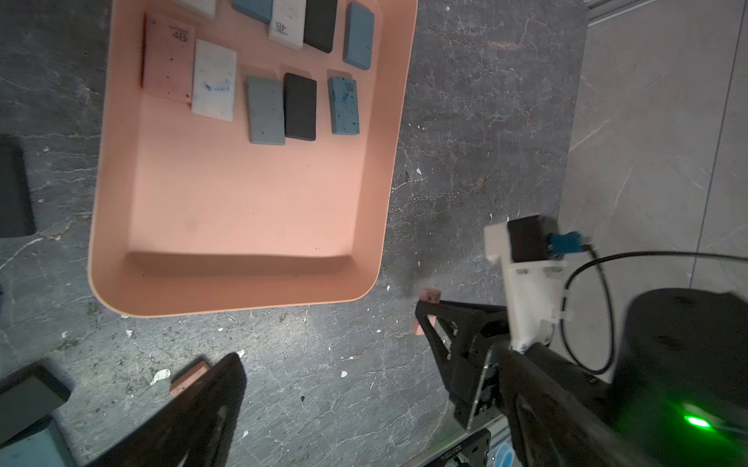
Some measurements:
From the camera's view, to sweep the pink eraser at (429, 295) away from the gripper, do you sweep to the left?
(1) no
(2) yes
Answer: (1)
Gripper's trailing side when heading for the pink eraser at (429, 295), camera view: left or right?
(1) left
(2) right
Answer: (1)
